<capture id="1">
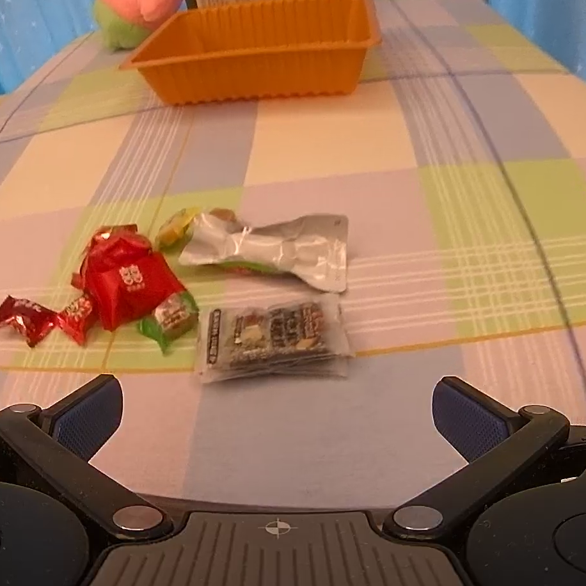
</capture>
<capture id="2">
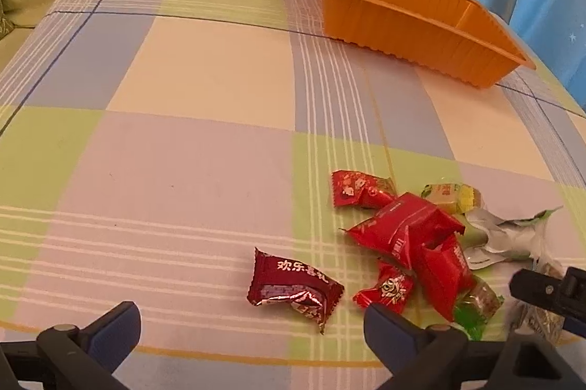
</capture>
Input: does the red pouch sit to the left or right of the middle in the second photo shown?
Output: right
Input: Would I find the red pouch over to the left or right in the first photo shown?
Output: left
